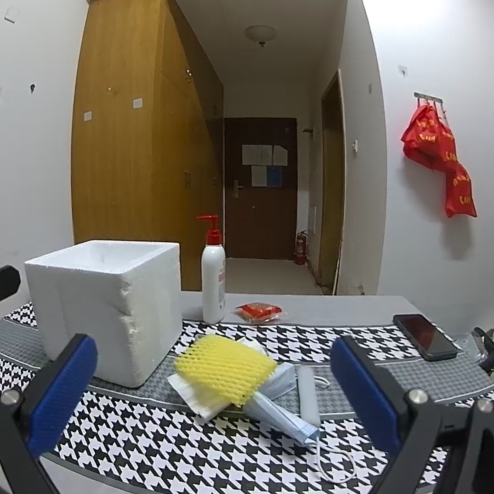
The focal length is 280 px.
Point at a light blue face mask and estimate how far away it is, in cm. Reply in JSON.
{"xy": [279, 409], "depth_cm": 23.9}
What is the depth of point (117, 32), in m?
1.343
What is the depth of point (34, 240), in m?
1.346
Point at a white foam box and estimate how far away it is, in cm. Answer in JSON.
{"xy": [109, 306], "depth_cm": 30.4}
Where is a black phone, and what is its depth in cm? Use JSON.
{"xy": [425, 336], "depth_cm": 38.5}
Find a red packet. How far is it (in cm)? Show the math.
Position in the image: (259, 311)
Endpoints: (235, 312), (281, 312)
Size in the image = 281 − 235 = 46 px
True size ≈ 9.3 cm
Depth = focal length × true size ÷ size in the image = 280 × 9.3 ÷ 46 = 56.6 cm
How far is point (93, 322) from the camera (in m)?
0.316
